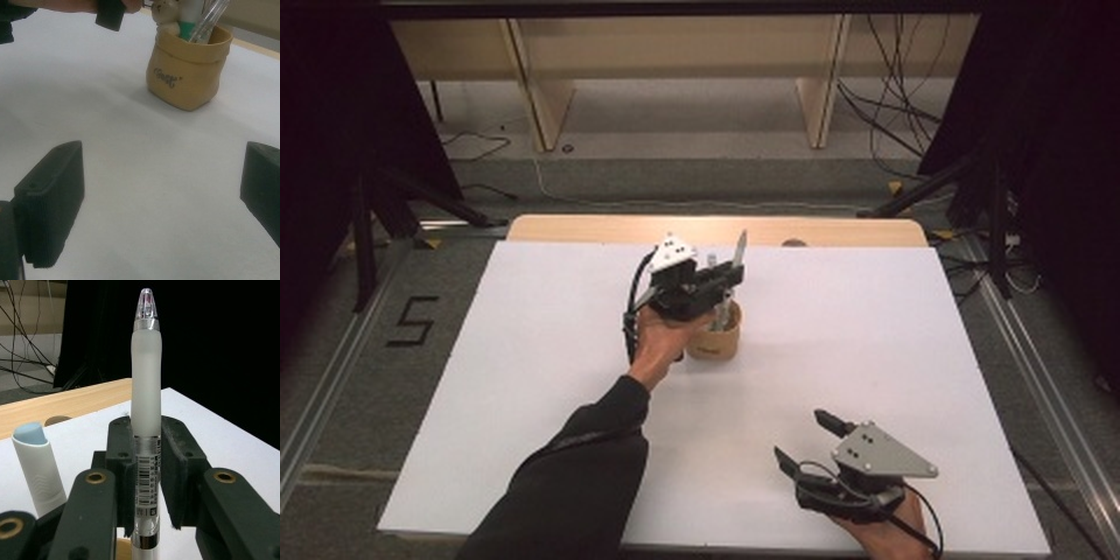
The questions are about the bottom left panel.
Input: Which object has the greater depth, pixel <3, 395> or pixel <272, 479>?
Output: Pixel <3, 395>
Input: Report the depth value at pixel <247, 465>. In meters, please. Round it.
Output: Roughly 0.4 m
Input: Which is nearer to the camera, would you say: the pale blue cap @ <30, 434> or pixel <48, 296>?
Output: The pale blue cap @ <30, 434>
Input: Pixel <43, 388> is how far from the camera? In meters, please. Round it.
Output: Roughly 1.8 m
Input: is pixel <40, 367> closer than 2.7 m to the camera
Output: Yes
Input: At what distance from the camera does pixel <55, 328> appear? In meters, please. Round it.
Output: Roughly 1.8 m
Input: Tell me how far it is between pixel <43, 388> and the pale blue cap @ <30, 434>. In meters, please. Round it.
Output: Roughly 1.8 m
